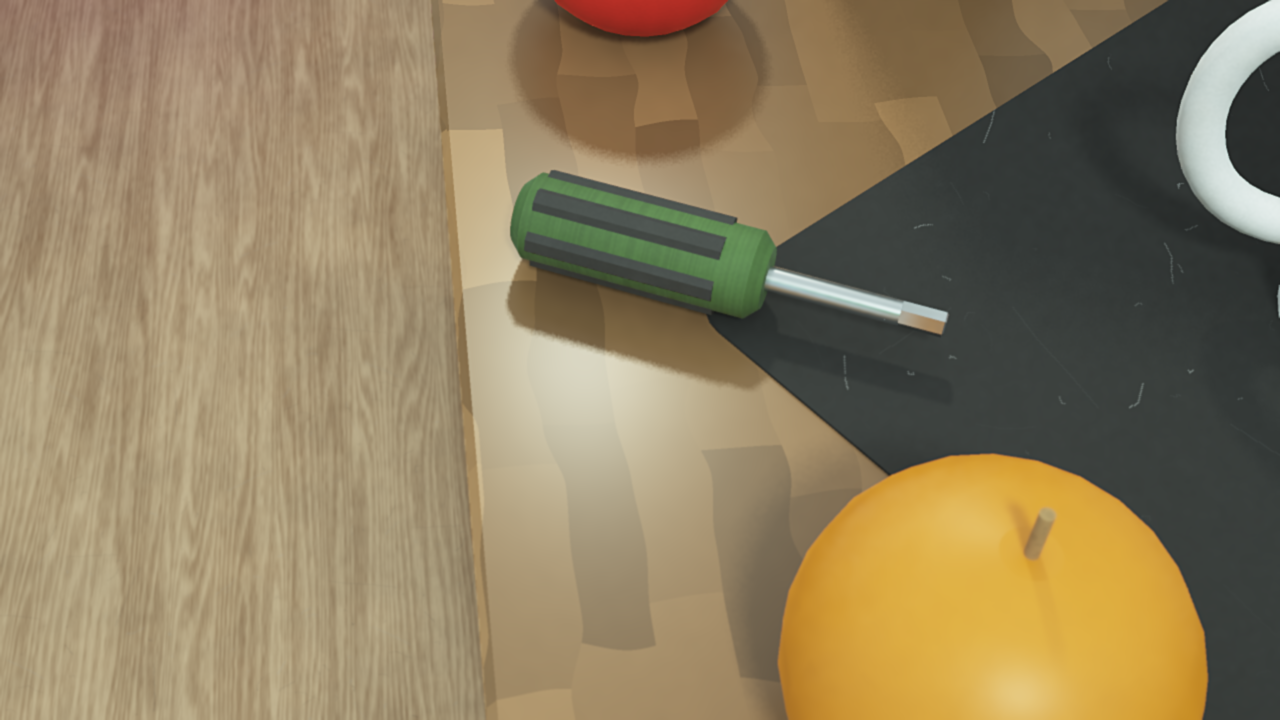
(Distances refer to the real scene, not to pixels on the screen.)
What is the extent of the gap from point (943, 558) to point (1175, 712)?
41mm

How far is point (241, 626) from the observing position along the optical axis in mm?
1041

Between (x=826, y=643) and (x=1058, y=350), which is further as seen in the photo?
(x=1058, y=350)

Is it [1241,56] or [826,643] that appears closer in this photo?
[826,643]

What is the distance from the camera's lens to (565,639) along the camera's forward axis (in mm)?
295

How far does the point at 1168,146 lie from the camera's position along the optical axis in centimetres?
39.7

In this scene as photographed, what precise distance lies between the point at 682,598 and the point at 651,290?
0.075 m

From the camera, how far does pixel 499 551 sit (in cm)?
30.8

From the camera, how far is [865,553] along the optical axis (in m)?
0.244

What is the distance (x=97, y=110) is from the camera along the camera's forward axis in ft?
4.517

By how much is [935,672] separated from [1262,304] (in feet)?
0.578

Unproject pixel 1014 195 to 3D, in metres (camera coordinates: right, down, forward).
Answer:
(0.092, -0.040, 0.382)

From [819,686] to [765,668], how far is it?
51 millimetres

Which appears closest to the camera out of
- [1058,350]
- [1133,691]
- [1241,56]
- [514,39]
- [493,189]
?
[1133,691]

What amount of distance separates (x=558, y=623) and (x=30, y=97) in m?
1.240

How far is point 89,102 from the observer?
138.3 cm

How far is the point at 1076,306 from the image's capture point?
0.358 metres

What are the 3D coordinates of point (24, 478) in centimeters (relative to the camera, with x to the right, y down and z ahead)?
(-43.9, 8.5, 111.3)

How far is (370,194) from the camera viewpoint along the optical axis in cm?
132.2

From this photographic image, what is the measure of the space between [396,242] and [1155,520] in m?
1.022

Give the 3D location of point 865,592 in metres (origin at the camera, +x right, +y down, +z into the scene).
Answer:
(0.035, 0.036, 0.240)

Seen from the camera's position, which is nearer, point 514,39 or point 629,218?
point 629,218

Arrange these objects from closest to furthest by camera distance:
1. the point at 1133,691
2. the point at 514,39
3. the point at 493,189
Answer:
the point at 1133,691
the point at 493,189
the point at 514,39
